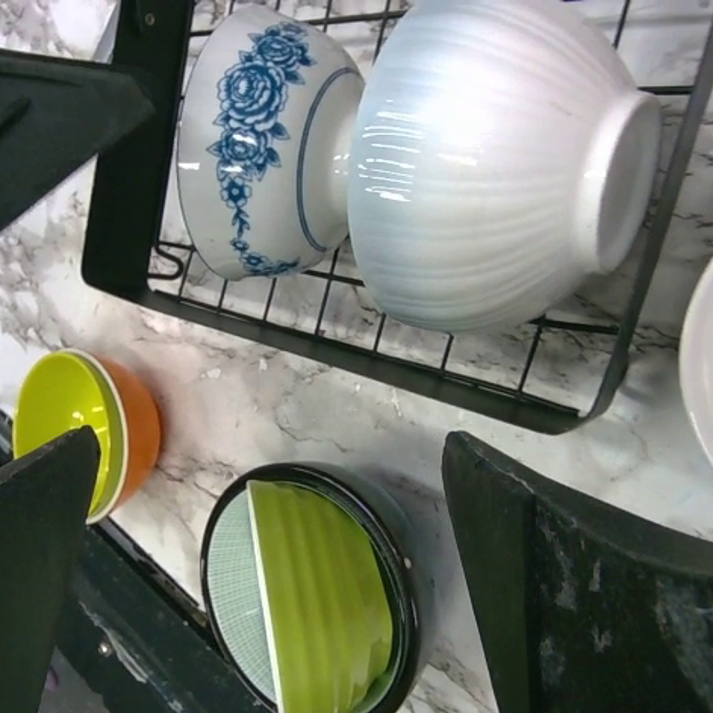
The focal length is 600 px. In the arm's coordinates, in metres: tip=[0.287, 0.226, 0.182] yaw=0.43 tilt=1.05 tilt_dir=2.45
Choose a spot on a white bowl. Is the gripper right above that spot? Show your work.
White bowl: pixel (504, 159)
Spot straight below the gripper: (491, 412)
Offset right in the image ≈ 0.043 m
Offset up in the image ≈ 0.079 m
Image right, in the arm's axes = (cos(yaw), sin(yaw)) = (cos(0.43), sin(0.43)) = (0.909, 0.417)
Image up, in the arm's axes = (-sin(yaw), cos(yaw)) = (-0.417, 0.909)
Move = offset right × image right + offset up × image up = 0.043 × (0.909, 0.417) + 0.079 × (-0.417, 0.909) = (0.006, 0.090) m
New position = tip + move = (0.287, 0.226) + (0.006, 0.090) = (0.293, 0.316) m
Length of the move = √(0.006² + 0.090²) = 0.090 m
Lined up (within 0.02 m)? 0.090 ≥ 0.02, so no
